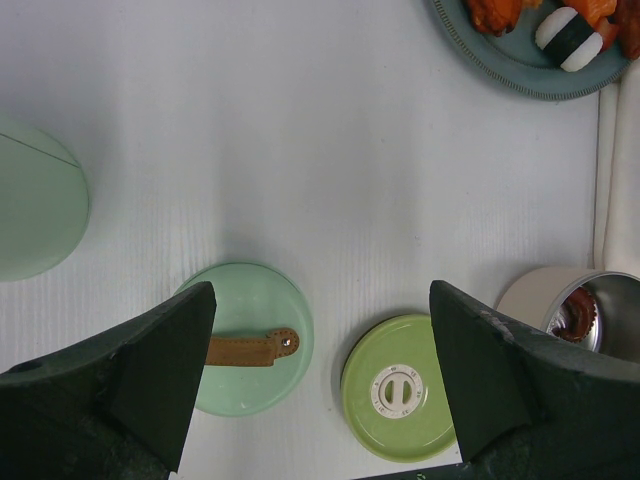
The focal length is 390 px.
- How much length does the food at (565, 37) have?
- Best guess, 4.8 cm.
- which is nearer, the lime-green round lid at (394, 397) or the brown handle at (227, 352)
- That would be the brown handle.
